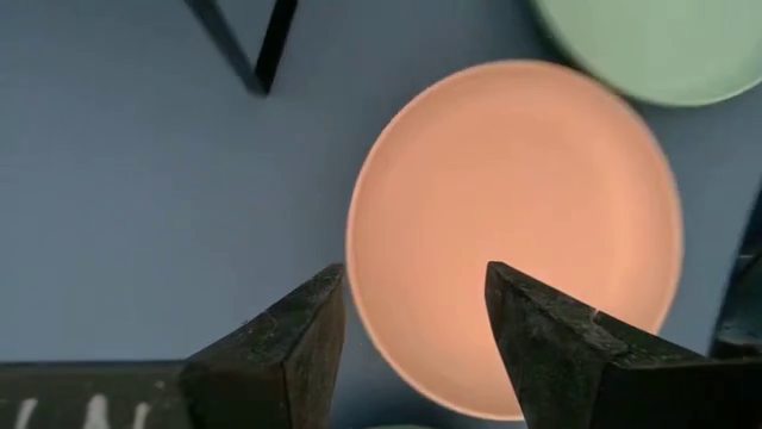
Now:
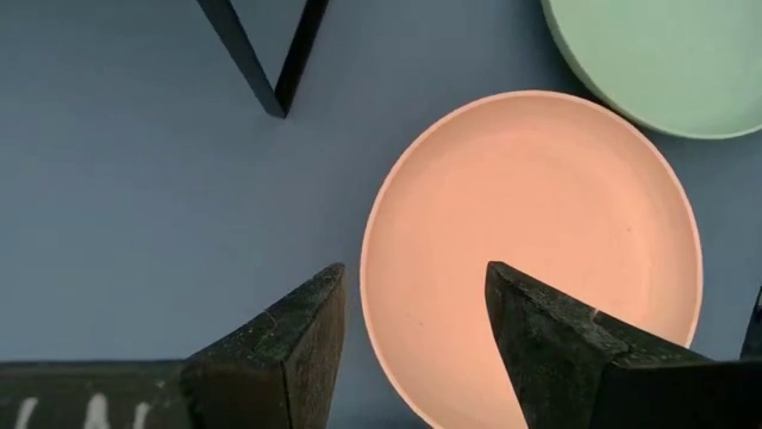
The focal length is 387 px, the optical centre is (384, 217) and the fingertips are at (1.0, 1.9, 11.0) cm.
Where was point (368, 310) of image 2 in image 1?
[360, 297]
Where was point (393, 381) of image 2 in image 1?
[392, 365]
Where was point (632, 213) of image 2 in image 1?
[617, 190]
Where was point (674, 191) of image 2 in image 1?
[657, 166]
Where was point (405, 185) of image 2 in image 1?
[386, 165]
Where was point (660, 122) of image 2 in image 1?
[646, 88]
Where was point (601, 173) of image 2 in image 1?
[587, 145]
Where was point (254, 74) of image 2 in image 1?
[232, 51]
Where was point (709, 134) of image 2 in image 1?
[694, 99]
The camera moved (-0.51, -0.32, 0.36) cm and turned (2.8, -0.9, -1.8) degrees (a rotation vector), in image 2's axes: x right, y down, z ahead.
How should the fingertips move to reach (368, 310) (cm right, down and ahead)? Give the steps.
Same point in image 1: (360, 297)
Lens distortion: small
Corrected for the turn = (360, 297) rotated by (-2.8, 0.9, 1.8) degrees = (363, 316)
Shift in y = 316 - 310 = 6 px, too small to triangulate
Estimated depth ≈ 18.4 cm
Right of the camera = (x - centre x) * depth / focal length = (368 - 384) * 18.4 / 387 = -0.8 cm
Down from the camera = (y - centre y) * depth / focal length = (310 - 217) * 18.4 / 387 = 4.4 cm
From the fingertips = (right, down, depth) - fingertips = (-0.8, 4.4, 18.4) - (1.0, 1.9, 11.0) = (-1.8, 2.5, 7.4) cm
Is that point where the fingertips would close? no
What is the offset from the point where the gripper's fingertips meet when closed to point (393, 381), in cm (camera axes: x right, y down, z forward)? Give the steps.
Same point in image 1: (392, 365)
Lens distortion: small
Corrected for the turn = (392, 365) rotated by (-2.8, 0.9, 1.8) degrees = (393, 387)
Shift in y = 387 - 381 = 6 px, too small to triangulate
Estimated depth ≈ 18.2 cm
Right of the camera = (x - centre x) * depth / focal length = (393 - 384) * 18.2 / 387 = 0.4 cm
Down from the camera = (y - centre y) * depth / focal length = (381 - 217) * 18.2 / 387 = 7.7 cm
From the fingertips = (right, down, depth) - fingertips = (0.4, 7.7, 18.2) - (1.0, 1.9, 11.0) = (-0.6, 5.8, 7.2) cm
Is that point where the fingertips would close? no
